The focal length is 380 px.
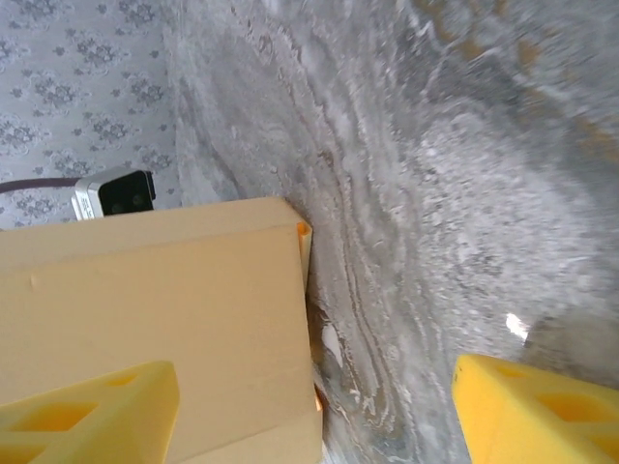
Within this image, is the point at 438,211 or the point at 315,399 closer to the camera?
the point at 438,211

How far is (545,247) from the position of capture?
0.266 ft

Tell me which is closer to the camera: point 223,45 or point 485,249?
point 485,249

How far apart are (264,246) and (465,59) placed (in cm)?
10.9

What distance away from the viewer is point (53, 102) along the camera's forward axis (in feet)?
1.84

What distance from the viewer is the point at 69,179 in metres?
0.60

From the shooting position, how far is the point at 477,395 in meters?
0.08

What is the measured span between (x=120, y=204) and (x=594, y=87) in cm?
27.0

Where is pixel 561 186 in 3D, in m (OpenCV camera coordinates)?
(0.051, -0.009, 0.076)

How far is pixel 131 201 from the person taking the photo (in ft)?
0.89

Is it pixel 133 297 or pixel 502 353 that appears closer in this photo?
pixel 502 353

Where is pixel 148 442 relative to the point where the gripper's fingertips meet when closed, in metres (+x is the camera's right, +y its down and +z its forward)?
(-0.035, 0.009, -0.015)

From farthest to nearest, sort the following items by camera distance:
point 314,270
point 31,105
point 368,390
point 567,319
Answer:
point 31,105 > point 314,270 > point 368,390 > point 567,319

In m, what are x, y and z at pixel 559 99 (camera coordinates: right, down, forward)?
(0.049, -0.026, 0.074)

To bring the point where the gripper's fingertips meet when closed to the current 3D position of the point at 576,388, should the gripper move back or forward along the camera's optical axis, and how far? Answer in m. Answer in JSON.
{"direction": "back", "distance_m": 0.022}

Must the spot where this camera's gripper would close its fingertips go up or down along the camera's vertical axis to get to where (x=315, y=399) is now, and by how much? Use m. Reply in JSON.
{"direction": "down", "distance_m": 0.054}

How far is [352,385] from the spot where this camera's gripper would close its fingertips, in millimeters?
92

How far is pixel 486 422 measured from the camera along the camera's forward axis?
0.08 metres

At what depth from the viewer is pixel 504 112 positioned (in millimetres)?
85

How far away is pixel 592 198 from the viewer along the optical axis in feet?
0.23

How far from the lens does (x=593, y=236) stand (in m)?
0.07

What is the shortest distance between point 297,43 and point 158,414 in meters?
0.16

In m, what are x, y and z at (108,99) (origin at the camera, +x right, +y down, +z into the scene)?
(-0.317, -0.210, 0.588)

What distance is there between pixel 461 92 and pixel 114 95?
631 millimetres

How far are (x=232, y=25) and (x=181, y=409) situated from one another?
9.16 inches

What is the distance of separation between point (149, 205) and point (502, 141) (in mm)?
263

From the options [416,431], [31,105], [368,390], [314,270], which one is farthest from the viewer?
[31,105]
